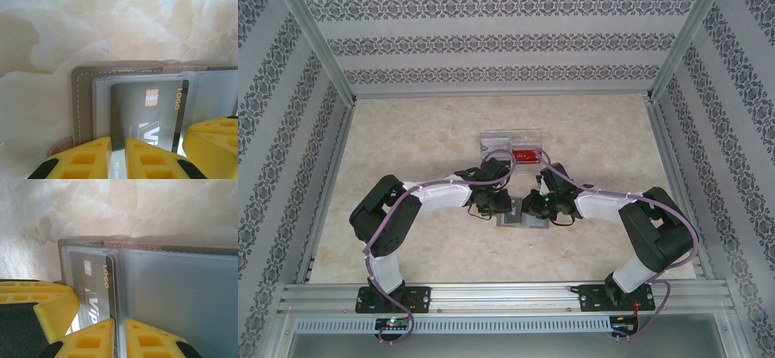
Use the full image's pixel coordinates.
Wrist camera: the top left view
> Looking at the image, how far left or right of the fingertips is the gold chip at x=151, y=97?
It's 0.022m right.
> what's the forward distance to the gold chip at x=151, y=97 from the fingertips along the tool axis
About 0.014m.
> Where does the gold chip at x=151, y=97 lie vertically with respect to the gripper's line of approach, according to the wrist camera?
A correction of 0.026m up.
